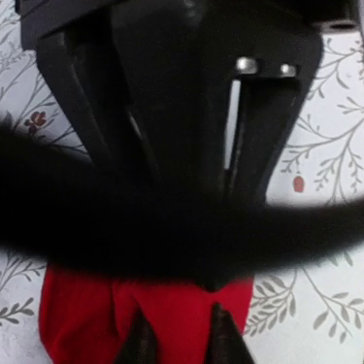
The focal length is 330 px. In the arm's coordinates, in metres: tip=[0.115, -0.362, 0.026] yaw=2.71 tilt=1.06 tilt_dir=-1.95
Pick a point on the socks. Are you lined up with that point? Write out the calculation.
Socks: at (84, 317)
Spot straight below the gripper: (184, 323)
Error right in the image: about -0.035 m
Error up in the image: about 0.002 m
Image right, in the arm's axes = (cos(yaw), sin(yaw)) = (cos(2.71), sin(2.71)) = (-0.908, 0.418)
Image up, in the arm's axes = (-sin(yaw), cos(yaw)) = (-0.418, -0.908)
Move = error right * image right + error up * image up = -0.035 * (-0.908, 0.418) + 0.002 * (-0.418, -0.908) = (0.031, -0.016) m
Goal = tip + move = (0.115, -0.362) + (0.031, -0.016) = (0.146, -0.378) m
Distance to move = sqrt(0.031^2 + (-0.016)^2) = 0.035 m
Lined up (within 0.02 m)? 0.035 >= 0.02, so no
